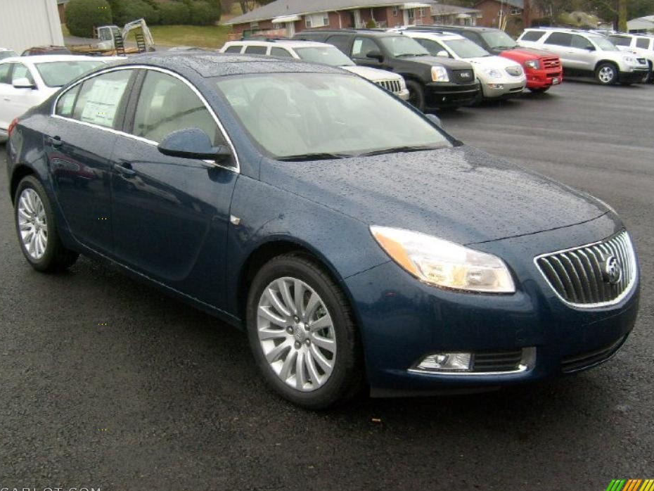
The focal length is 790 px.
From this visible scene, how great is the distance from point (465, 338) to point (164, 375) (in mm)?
1790

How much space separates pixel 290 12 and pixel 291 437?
59215 millimetres

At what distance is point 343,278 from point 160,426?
1.14 metres

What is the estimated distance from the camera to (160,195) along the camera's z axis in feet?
14.8

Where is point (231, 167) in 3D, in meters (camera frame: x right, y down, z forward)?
(-0.51, -0.41, 4.17)

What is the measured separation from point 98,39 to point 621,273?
2449 inches

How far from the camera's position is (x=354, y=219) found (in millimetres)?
3599

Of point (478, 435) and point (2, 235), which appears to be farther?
point (2, 235)

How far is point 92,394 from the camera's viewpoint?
4076 millimetres

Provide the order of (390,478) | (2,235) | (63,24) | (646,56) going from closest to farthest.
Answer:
(390,478)
(2,235)
(646,56)
(63,24)

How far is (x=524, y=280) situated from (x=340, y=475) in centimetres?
114

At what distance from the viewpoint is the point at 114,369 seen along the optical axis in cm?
438

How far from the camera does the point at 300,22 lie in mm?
59968

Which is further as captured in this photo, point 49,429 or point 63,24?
point 63,24

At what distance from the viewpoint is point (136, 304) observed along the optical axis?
544 centimetres

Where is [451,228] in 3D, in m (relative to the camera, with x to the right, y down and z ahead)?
(0.55, -0.07, 3.51)

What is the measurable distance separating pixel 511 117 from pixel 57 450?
50.6 ft

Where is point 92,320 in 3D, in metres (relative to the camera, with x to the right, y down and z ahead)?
(-1.54, 0.49, 5.14)

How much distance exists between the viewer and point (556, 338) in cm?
342

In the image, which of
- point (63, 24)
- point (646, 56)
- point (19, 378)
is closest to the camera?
point (19, 378)

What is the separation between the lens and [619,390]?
4040 millimetres

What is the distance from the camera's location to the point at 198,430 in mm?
3679

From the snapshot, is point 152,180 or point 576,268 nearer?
point 576,268
